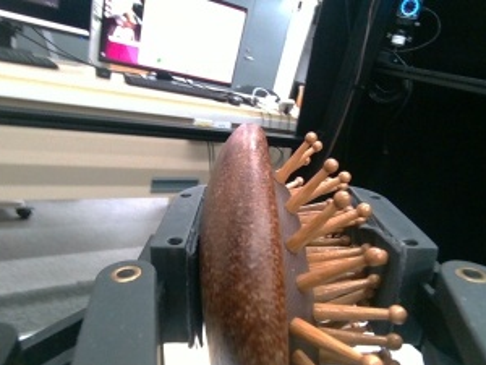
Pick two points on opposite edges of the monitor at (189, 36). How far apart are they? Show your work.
Real size: about 59.7 cm
Edge pixels: (100, 20), (239, 46)
Size in the image = sqrt((239 - 100)^2 + (46 - 20)^2) = 141 px
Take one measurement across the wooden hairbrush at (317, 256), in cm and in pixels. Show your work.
Real size: about 4.4 cm
Edge pixels: (201, 258), (386, 255)
Size in the image = sqrt((386 - 201)^2 + (258 - 255)^2) = 185 px
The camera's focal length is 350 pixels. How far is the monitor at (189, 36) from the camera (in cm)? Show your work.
Distance = focal length * real size / size in the image = 350 * 59.7 / 141 = 148.2 cm
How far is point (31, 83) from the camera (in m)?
1.026
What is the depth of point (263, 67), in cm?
453.1
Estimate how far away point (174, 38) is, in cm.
149.7
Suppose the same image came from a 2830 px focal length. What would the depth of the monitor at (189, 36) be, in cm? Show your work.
Distance = focal length * real size / size in the image = 2830 * 59.7 / 141 = 1198.2 cm
